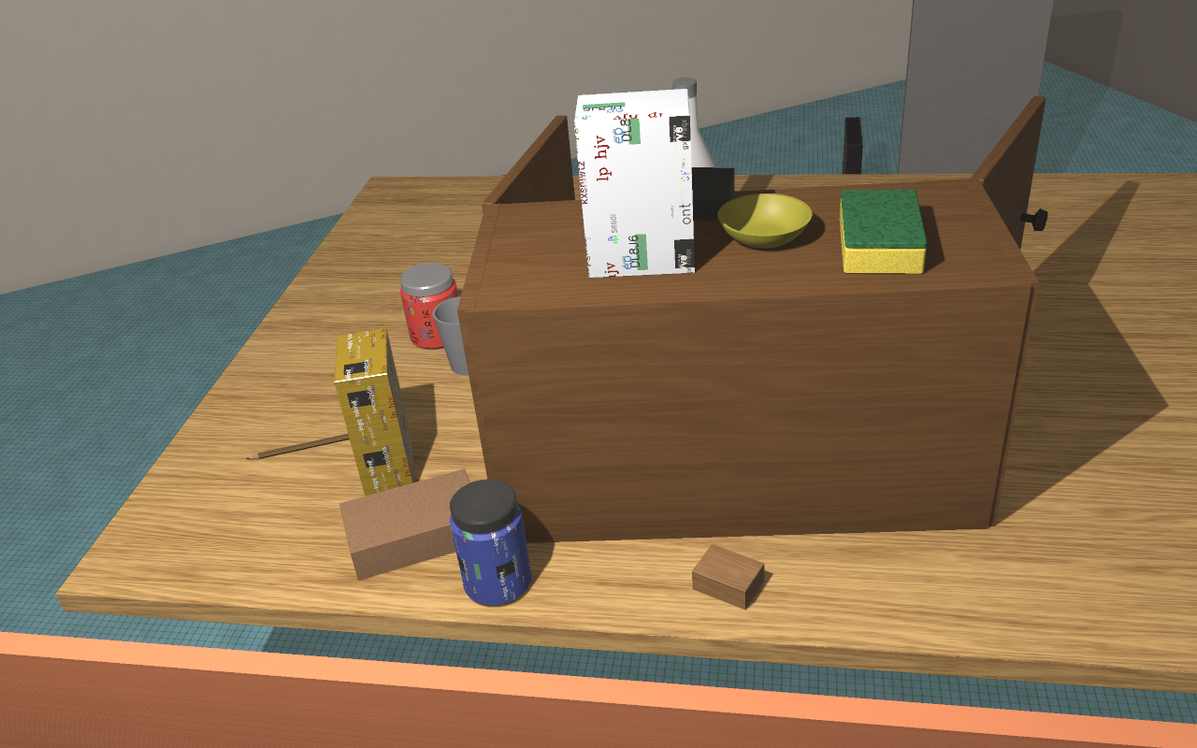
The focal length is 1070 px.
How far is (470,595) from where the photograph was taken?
105.5cm

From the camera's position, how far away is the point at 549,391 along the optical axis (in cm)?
101.0

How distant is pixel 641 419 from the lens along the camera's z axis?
1026 millimetres

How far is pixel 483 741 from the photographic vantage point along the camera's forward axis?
77.7cm

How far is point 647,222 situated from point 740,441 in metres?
0.235

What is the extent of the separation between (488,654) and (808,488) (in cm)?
123.3

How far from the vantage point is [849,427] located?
1022mm

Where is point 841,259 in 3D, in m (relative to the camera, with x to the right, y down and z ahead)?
(0.223, -0.105, 0.988)

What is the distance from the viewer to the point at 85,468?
2.732m

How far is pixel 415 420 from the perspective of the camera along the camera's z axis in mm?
1317

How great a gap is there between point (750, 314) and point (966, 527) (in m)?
0.346

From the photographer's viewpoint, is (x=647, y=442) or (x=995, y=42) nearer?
(x=647, y=442)

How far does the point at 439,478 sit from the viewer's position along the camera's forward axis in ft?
3.808

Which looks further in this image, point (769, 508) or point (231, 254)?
point (231, 254)

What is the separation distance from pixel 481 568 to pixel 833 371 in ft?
1.243

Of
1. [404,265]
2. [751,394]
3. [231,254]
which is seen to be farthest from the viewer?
[231,254]

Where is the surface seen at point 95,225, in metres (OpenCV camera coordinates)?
(-1.658, -0.489, 3.542)
